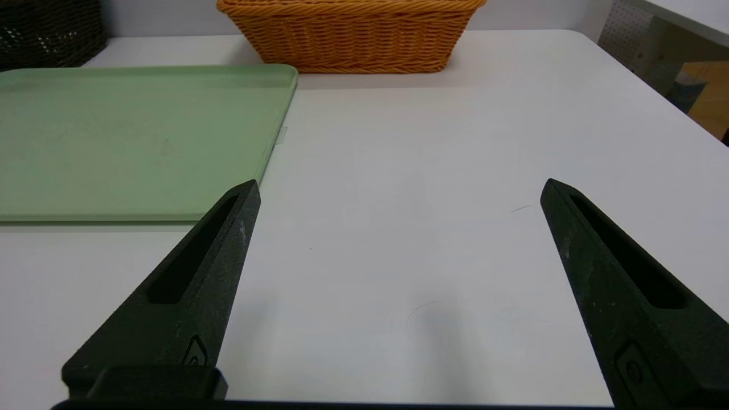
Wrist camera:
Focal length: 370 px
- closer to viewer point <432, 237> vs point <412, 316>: point <412, 316>
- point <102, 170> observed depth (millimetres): 311
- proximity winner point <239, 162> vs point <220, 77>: point <239, 162>
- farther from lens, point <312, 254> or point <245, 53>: point <245, 53>
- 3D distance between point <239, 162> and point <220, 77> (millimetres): 191
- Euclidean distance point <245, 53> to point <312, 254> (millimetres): 389
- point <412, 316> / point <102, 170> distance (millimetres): 286
